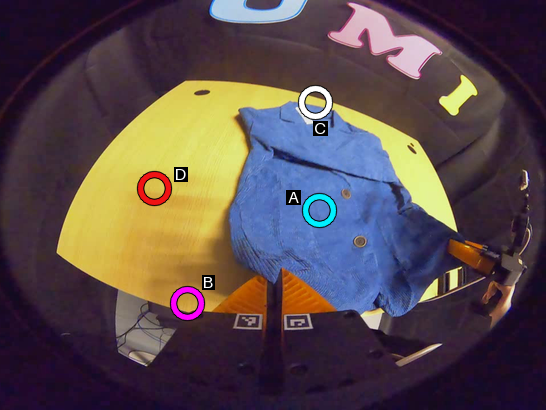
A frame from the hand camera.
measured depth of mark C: 53.3 cm.
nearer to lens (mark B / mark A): Mark B.
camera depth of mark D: 28.4 cm.
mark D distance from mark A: 30.1 cm.
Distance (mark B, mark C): 71.0 cm.
